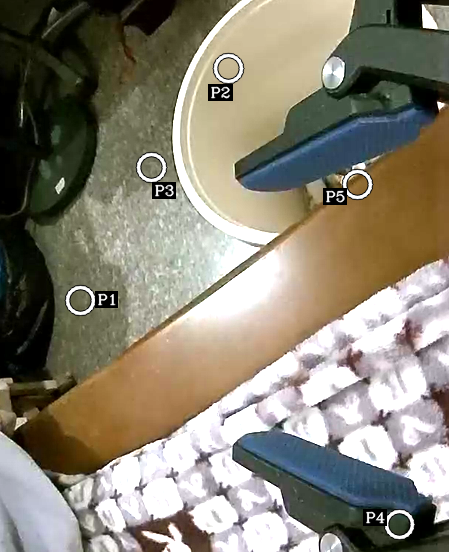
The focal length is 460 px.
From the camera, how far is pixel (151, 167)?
about 96.7 centimeters

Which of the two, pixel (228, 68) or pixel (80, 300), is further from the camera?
pixel (80, 300)

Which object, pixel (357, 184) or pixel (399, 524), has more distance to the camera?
pixel (357, 184)

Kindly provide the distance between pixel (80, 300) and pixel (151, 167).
about 36.3 centimeters

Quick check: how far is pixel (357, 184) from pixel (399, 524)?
about 19.5 centimeters

